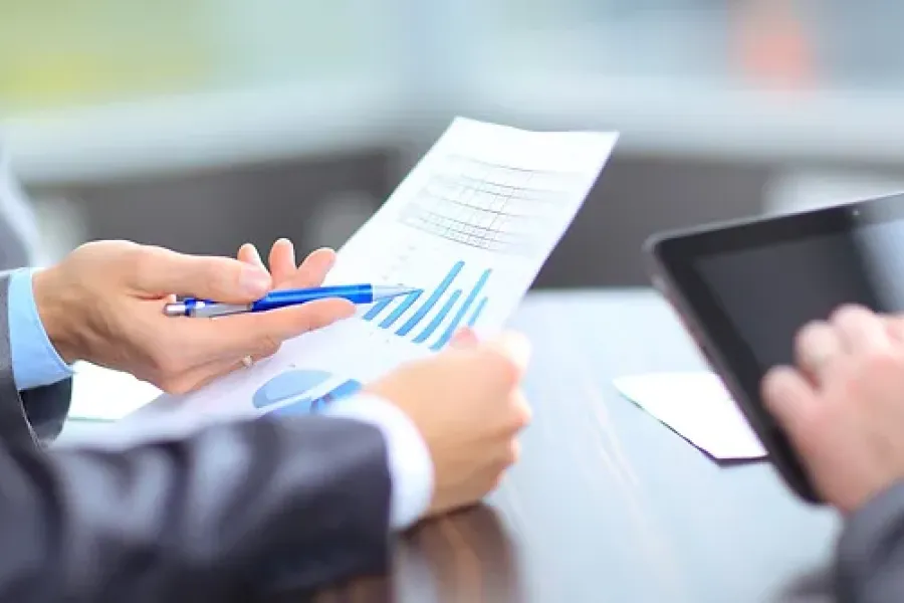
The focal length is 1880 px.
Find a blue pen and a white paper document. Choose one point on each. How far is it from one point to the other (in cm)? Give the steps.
Blue pen: at (286, 298), depth ≈ 105.3 cm
White paper document: at (432, 251), depth ≈ 105.8 cm
Difference across the image ≈ 8.6 cm
Depth difference = 105.8 − 105.3 = 0.5 cm
Total distance = √(difference across the image² + depth difference²) = √(8.6² + 0.5²) = 8.6 cm
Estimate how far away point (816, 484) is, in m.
0.889
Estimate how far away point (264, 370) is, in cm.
104.5
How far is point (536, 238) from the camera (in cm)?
101.5
